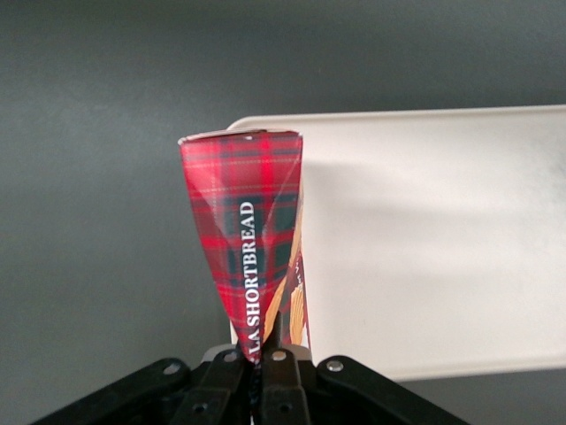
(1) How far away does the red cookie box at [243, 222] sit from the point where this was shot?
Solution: About 11.2 cm
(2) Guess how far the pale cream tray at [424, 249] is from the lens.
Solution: About 33.3 cm
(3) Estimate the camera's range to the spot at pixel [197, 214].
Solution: About 11.6 cm
